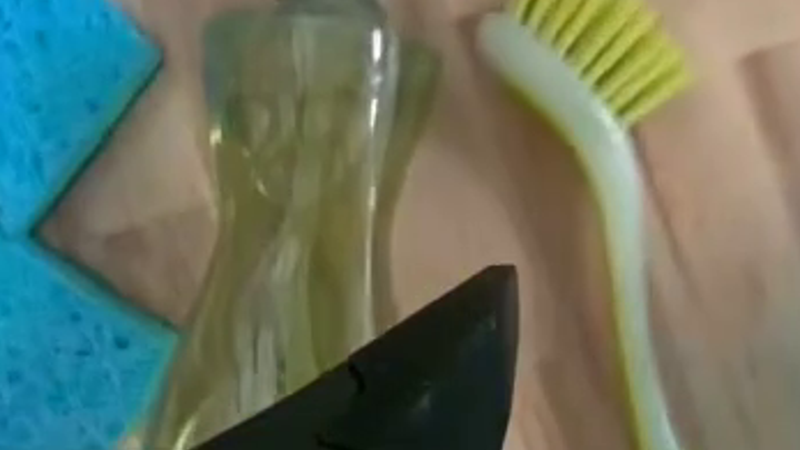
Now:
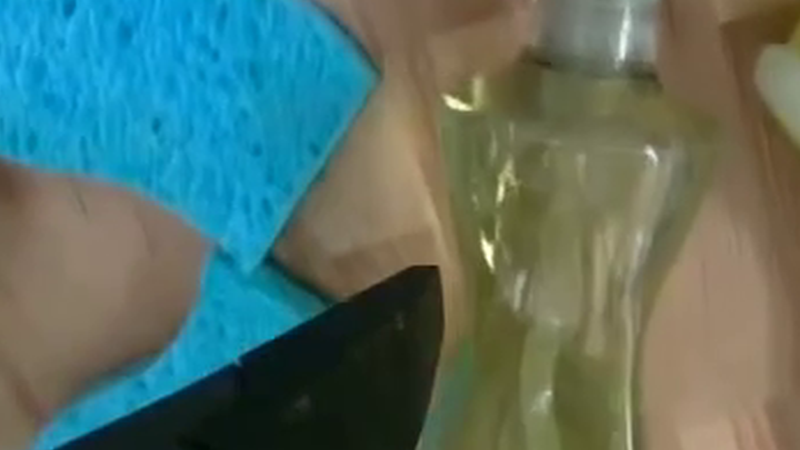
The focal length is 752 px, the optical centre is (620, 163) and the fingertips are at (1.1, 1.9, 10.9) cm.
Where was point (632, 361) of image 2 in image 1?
[373, 232]
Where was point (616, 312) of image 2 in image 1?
[355, 179]
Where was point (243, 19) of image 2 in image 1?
out of view
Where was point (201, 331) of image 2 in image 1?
out of view
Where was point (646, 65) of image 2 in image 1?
out of view
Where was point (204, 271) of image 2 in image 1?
out of view
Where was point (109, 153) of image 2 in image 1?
out of view
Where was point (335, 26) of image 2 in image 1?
[126, 15]
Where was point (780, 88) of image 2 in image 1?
[493, 40]
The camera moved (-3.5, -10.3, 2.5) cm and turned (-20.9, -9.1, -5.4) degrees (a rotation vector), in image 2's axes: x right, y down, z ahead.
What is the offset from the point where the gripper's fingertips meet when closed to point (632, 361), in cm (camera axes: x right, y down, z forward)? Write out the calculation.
In image 1: (373, 232)
Lens distortion: small
Corrected for the turn = (373, 232) rotated by (20.9, 9.1, 5.4) degrees = (502, -64)
Disparity in y = -64 − 361 = -425 px
Pixels from centre = -64 − 163 = -227 px
Depth = (focal length × move down − pixels from centre × move ahead) / disparity = (752 × (-10.3) − (-227) × 2.5) / (-425) = (-7745.6 − (-567.5)) / (-425) = -7178.1 / (-425) = 16.9 cm
Right of the camera = (x − centre x) × depth / focal length = (632 − 620) × 16.9 / 752 = 0.3 cm
Down from the camera = (y − centre y) × depth / focal length = (361 − 163) × 16.9 / 752 = 4.4 cm
Offset = (right, down, depth) − fingertips = (0.3, 4.4, 16.9) − (1.1, 1.9, 10.9) = (-0.8, 2.5, 6.0) cm
Between the fingers? no
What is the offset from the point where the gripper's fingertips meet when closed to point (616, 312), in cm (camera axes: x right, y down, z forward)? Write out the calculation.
In image 1: (355, 179)
Lens distortion: small
Corrected for the turn = (355, 179) rotated by (20.9, 9.1, 5.4) degrees = (484, -121)
Disparity in y = -121 − 312 = -433 px
Pixels from centre = -121 − 163 = -284 px
Depth = (focal length × move down − pixels from centre × move ahead) / disparity = (752 × (-10.3) − (-284) × 2.5) / (-433) = (-7745.6 − (-710)) / (-433) = -7035.6 / (-433) = 16.2 cm
Right of the camera = (x − centre x) × depth / focal length = (616 − 620) × 16.2 / 752 = -0.1 cm
Down from the camera = (y − centre y) × depth / focal length = (312 − 163) × 16.2 / 752 = 3.2 cm
Offset = (right, down, depth) − fingertips = (-0.1, 3.2, 16.2) − (1.1, 1.9, 10.9) = (-1.2, 1.3, 5.3) cm
Between the fingers? no
